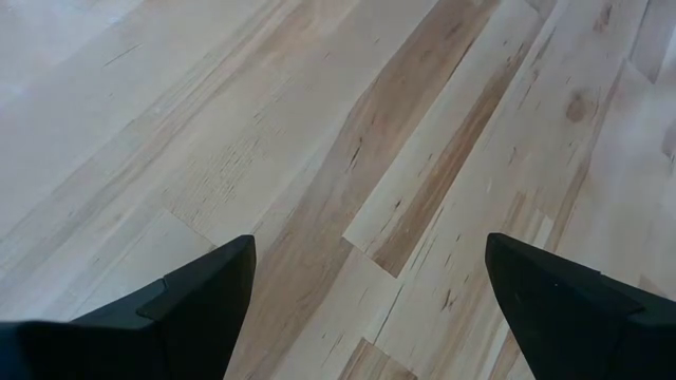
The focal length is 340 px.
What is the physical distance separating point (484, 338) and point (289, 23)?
246mm

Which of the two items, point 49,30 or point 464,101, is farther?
point 464,101

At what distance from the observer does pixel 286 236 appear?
19.9 centimetres

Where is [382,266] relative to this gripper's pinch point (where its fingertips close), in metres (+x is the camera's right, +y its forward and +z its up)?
(0.016, 0.103, -0.027)

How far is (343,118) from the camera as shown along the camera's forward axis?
226mm

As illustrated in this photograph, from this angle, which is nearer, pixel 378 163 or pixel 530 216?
pixel 378 163

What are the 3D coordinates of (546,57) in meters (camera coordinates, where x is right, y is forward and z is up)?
(0.183, 0.300, 0.120)

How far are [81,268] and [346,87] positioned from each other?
182mm

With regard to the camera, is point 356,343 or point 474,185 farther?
point 474,185

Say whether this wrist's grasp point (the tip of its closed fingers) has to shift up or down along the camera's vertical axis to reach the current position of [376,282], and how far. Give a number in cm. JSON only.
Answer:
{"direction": "down", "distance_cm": 3.6}

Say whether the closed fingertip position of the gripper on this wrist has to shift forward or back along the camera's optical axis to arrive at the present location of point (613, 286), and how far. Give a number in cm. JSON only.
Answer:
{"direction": "back", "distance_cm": 4.1}

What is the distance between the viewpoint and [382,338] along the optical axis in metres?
0.204

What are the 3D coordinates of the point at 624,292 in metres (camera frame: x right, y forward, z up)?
(0.056, 0.066, -0.020)

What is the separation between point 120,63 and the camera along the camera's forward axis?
190mm

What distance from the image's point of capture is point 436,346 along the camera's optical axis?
0.698ft

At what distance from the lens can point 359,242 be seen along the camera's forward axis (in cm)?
21.1

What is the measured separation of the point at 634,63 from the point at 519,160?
0.658 feet

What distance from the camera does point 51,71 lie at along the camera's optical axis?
0.178 m

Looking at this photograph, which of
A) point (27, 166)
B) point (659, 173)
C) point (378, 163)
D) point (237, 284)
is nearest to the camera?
point (237, 284)

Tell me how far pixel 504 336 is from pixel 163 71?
273mm

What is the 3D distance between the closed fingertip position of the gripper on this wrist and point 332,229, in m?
0.099

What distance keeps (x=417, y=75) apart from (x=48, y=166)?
231mm

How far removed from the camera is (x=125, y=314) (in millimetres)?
61

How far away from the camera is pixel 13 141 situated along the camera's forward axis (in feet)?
0.547

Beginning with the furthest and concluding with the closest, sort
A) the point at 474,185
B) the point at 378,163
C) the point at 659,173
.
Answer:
the point at 659,173
the point at 474,185
the point at 378,163

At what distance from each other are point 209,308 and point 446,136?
0.697ft

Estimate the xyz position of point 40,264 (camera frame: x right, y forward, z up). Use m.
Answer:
(-0.142, 0.160, -0.034)
